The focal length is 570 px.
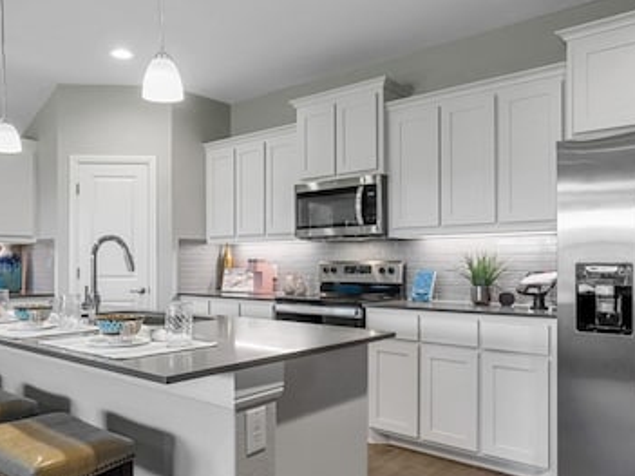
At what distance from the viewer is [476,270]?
12.5 feet

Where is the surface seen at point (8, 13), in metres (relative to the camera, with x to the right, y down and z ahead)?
(-1.98, -1.43, 3.62)

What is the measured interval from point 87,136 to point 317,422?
383 centimetres

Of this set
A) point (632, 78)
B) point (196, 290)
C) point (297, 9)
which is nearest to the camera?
point (632, 78)

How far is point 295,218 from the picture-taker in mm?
4576

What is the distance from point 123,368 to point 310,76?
383 centimetres

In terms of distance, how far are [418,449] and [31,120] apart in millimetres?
4459

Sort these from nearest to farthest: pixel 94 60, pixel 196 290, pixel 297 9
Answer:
pixel 297 9
pixel 94 60
pixel 196 290

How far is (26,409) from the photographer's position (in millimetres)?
2164

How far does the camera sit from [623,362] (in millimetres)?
2701

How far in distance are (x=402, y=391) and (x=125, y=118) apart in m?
3.28

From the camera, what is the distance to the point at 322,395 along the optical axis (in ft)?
6.69

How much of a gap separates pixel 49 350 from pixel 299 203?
295 centimetres

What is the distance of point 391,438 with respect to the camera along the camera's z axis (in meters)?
3.79

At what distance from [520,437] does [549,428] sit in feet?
0.56

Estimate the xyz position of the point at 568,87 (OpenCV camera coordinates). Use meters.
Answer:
(1.32, -0.79, 3.17)

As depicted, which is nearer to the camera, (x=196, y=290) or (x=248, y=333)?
(x=248, y=333)

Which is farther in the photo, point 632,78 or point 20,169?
point 20,169

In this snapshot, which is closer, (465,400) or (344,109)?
(465,400)

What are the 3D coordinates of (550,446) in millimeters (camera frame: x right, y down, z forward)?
(1235, 1111, 3091)

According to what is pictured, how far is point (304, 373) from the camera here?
196 centimetres

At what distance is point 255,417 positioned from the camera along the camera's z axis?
5.48 feet

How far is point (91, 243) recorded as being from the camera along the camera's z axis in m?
4.84
